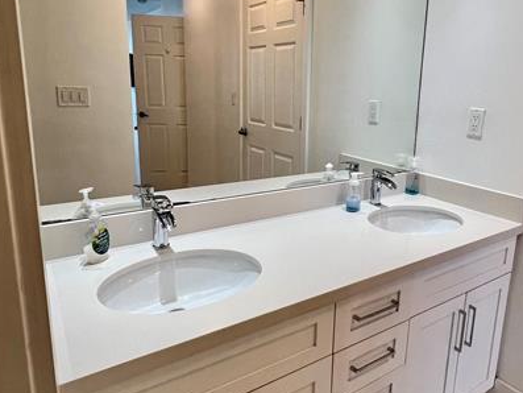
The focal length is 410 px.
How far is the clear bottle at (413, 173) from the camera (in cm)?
193.8
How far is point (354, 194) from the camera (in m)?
1.68
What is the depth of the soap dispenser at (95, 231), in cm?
113.3
